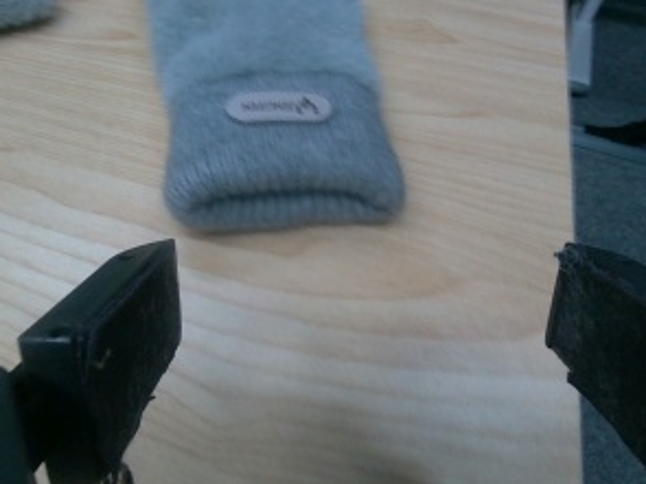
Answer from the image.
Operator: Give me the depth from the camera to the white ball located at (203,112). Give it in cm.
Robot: not visible
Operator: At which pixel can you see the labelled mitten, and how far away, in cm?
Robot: (277,106), 16.9 cm
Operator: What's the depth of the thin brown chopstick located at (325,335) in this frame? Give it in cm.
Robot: no thin brown chopstick in view
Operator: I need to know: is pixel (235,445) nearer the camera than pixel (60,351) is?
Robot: no
